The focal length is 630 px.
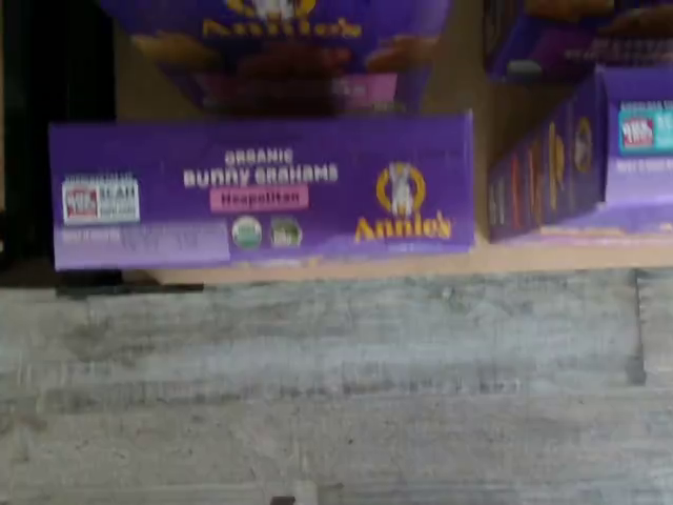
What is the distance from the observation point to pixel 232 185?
0.663 feet

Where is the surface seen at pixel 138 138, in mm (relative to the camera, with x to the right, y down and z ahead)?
(-66, -40, 204)

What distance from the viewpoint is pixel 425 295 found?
471 mm

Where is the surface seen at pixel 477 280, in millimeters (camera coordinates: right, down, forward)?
(98, 12, 469)

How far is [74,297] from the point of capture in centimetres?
48.4

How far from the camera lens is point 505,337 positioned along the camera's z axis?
466 mm

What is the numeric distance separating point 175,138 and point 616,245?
0.280m

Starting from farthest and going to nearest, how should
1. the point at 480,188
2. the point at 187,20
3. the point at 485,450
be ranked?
the point at 485,450, the point at 480,188, the point at 187,20

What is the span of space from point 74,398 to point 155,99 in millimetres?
236

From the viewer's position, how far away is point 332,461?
18.40 inches

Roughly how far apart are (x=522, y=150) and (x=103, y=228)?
19.7 cm

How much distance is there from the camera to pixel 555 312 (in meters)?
0.465

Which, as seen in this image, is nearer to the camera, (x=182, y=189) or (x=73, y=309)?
(x=182, y=189)

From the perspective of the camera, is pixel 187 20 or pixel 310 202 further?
pixel 187 20

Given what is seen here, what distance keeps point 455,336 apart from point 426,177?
0.284 metres

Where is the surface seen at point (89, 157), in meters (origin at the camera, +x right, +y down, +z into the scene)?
(-0.082, -0.034, 0.205)

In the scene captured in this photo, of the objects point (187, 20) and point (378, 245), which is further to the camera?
point (187, 20)

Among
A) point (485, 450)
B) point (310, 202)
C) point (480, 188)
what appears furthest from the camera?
point (485, 450)

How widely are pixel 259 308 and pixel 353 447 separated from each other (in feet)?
0.407

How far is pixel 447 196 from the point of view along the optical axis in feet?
0.660

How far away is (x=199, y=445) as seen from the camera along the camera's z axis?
474 millimetres

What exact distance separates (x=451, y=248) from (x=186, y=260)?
0.085 meters

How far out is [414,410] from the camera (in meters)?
0.466
